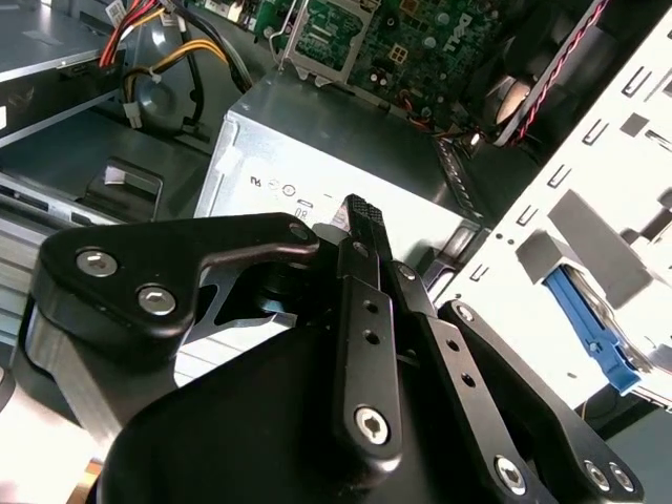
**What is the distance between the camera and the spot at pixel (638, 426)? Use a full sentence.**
The distance between the lens and the spot at pixel (638, 426) is 69.0 in.

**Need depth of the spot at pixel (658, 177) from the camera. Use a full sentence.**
From where the picture was taken, the spot at pixel (658, 177) is about 13.9 in away.

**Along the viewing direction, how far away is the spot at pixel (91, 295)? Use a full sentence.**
The camera sees the spot at pixel (91, 295) at a depth of 2.6 in.

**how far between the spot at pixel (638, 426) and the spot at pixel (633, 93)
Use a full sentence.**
As the crow flies, the spot at pixel (638, 426) to the spot at pixel (633, 93) is 84.4 in.

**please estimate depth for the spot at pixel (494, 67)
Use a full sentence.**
The spot at pixel (494, 67) appears at a camera distance of 9.6 in.

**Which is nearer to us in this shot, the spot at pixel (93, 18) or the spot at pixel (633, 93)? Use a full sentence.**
Comparing the spot at pixel (93, 18) with the spot at pixel (633, 93), the nearer to the camera is the spot at pixel (633, 93).

